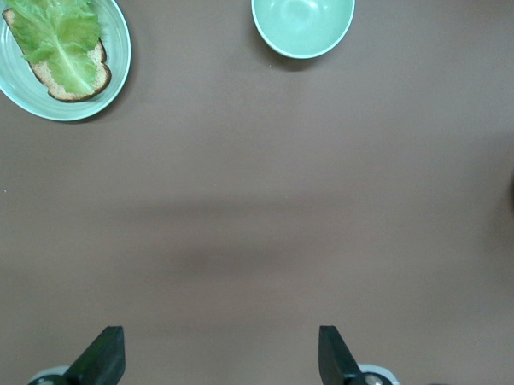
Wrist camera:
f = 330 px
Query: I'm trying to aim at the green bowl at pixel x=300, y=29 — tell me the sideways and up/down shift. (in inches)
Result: right: 3.6 inches, up: 11.3 inches
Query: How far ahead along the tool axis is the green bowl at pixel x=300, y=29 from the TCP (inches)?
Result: 12.9 inches
